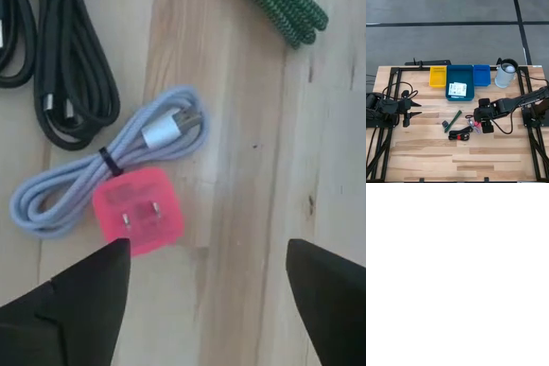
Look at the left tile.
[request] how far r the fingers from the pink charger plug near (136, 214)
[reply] around 45 mm
